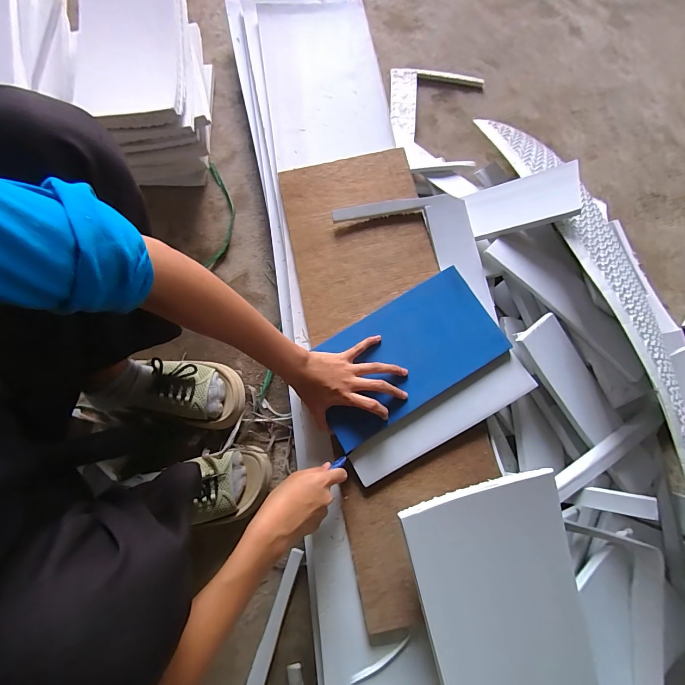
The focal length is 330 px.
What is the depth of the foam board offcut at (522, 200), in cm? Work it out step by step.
Edges: (469, 218), (581, 186)
True size ≈ 18.4 cm
Apparent size = √((581 - 469)² + (218 - 186)²) = 116 px
Distance = focal length × true size / apparent size = 330 × 18.4 / 116 = 52.3 cm
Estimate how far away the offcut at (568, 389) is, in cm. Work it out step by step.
Edges: (532, 325), (605, 438)
True size ≈ 19.9 cm
Apparent size = √((605 - 532)² + (438 - 325)²) = 135 px
Distance = focal length × true size / apparent size = 330 × 19.9 / 135 = 48.6 cm
